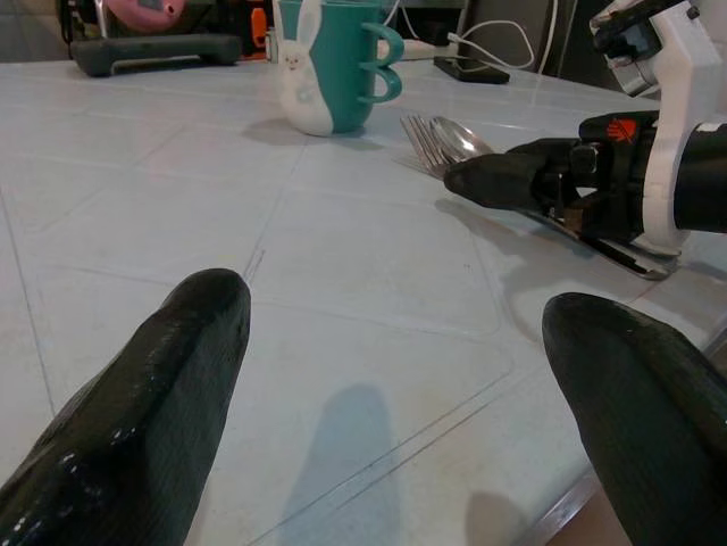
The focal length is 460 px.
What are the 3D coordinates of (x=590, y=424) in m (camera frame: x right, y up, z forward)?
(0.040, -0.028, 0.083)

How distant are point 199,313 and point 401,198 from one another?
225mm

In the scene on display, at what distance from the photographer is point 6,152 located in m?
0.317

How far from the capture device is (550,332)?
10.0 cm

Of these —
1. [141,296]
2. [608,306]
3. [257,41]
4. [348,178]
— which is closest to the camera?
[608,306]

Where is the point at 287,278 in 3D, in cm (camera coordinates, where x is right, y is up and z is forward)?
(-3.7, -0.3, 20.9)

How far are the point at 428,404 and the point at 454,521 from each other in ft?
0.129

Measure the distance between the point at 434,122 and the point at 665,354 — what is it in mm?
296

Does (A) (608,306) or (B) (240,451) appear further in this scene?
(B) (240,451)

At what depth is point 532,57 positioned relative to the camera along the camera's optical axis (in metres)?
0.827

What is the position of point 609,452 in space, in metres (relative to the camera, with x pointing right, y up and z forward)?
(0.040, -0.030, 0.077)

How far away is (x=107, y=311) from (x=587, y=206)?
0.721 ft

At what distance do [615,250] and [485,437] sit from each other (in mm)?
149

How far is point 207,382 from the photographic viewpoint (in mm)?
75

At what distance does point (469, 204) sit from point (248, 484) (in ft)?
0.698

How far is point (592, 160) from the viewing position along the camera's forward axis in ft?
0.718

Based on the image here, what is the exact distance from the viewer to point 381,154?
35.7cm

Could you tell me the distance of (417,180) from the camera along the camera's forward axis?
1.038ft

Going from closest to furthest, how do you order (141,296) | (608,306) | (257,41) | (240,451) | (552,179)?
(608,306)
(240,451)
(141,296)
(552,179)
(257,41)

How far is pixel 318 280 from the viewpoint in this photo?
0.686 feet

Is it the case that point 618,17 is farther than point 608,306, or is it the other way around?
point 618,17

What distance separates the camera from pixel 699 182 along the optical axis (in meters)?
0.197
